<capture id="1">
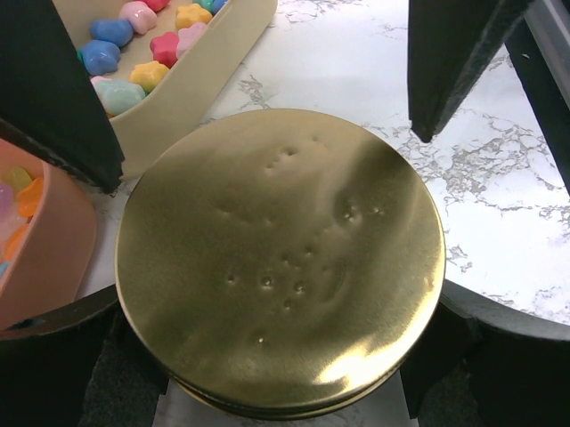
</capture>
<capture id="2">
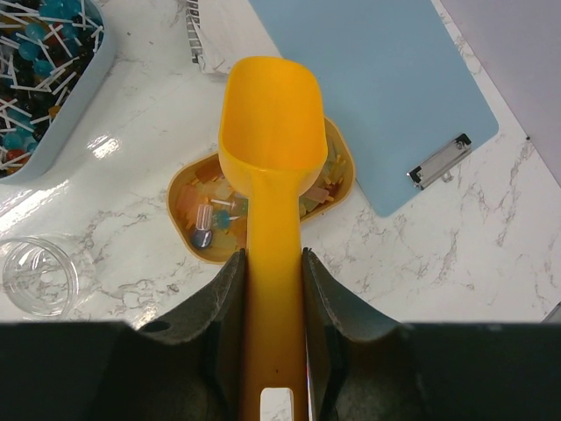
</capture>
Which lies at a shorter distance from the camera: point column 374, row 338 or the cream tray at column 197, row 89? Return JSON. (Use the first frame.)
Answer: {"value": "point column 374, row 338"}
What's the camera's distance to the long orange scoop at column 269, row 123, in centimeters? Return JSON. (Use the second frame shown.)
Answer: {"value_cm": 18.2}
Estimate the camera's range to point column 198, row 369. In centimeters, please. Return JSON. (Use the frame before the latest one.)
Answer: {"value_cm": 7.1}
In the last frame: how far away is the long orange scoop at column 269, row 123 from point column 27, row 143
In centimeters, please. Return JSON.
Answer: {"value_cm": 25.9}
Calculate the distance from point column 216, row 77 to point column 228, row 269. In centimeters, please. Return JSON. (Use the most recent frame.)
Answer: {"value_cm": 30.4}
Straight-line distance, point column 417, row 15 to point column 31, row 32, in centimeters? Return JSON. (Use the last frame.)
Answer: {"value_cm": 42.1}
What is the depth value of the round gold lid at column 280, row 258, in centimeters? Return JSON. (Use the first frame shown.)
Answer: {"value_cm": 8.3}
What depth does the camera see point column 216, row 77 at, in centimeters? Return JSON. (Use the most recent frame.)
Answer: {"value_cm": 36.9}
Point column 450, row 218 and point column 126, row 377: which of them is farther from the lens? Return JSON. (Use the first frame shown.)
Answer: {"value": "point column 450, row 218"}
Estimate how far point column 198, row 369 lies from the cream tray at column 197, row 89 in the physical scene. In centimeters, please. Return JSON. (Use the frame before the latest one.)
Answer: {"value_cm": 14.4}
